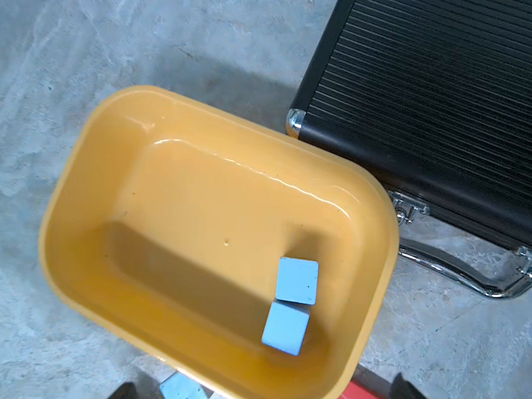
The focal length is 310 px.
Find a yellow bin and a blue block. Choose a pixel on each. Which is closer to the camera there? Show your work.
Yellow bin: pixel (191, 196), depth: about 28.2 cm
Blue block: pixel (297, 272), depth: about 23.0 cm
Compare the depths: 23.0 < 28.2
Closer: blue block
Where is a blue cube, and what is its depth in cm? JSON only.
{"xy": [184, 393], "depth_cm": 23.8}
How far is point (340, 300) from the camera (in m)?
0.25
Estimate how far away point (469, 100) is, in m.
0.20
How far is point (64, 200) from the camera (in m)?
0.24
